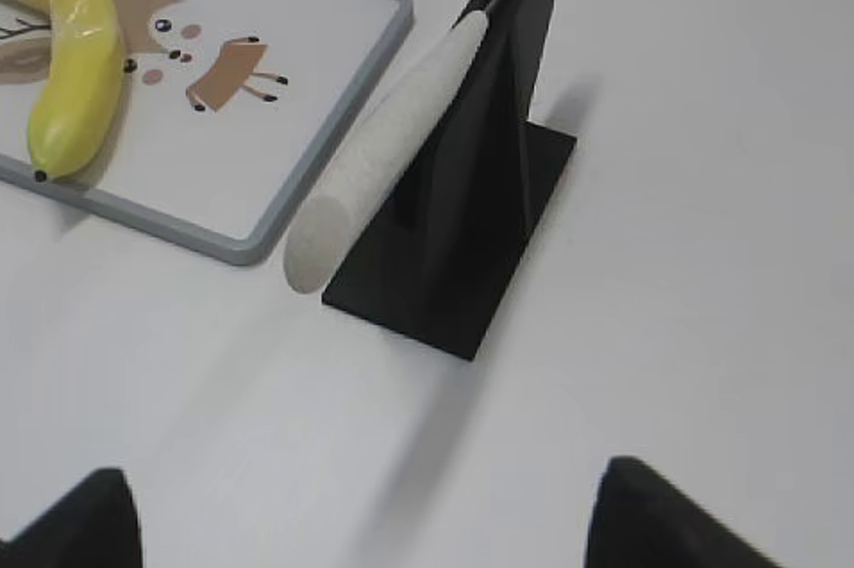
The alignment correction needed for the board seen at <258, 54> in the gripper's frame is 55 mm left and 21 mm up.
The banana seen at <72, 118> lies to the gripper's left.
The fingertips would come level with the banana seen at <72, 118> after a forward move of 342 mm.
